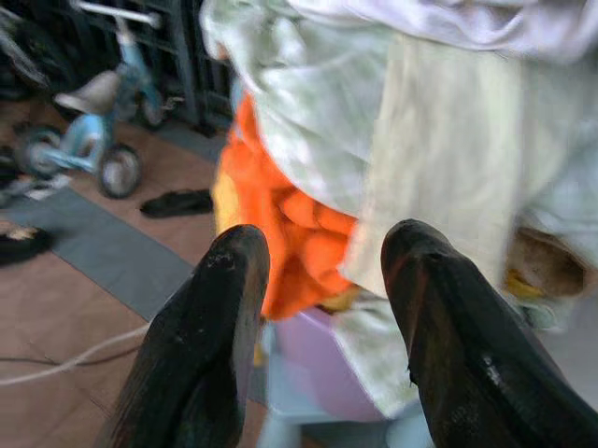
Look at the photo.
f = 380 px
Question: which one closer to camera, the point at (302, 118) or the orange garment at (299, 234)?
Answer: Should be the point at (302, 118).

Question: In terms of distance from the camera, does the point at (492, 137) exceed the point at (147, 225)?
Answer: no

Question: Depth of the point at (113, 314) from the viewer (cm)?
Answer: 93.7cm or so.

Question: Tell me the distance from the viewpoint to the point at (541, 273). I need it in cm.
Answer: Depth: 27.9cm.

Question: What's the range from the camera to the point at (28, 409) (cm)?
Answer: 83.7cm, roughly.

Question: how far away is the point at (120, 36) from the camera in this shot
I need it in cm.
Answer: About 120.4cm.

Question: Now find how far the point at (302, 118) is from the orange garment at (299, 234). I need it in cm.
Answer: About 8.9cm, straight-line.

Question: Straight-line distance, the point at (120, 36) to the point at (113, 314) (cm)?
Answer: Somewhere around 86.1cm.

